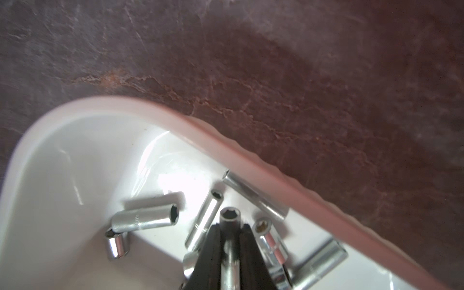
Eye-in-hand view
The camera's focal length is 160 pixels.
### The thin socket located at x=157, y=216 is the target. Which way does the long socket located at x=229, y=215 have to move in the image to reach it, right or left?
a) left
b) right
a

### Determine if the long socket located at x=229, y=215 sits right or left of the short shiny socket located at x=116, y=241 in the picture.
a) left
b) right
b

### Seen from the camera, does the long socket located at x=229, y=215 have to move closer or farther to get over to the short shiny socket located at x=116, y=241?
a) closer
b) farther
b

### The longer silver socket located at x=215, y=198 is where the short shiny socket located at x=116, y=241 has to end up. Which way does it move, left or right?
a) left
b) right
b

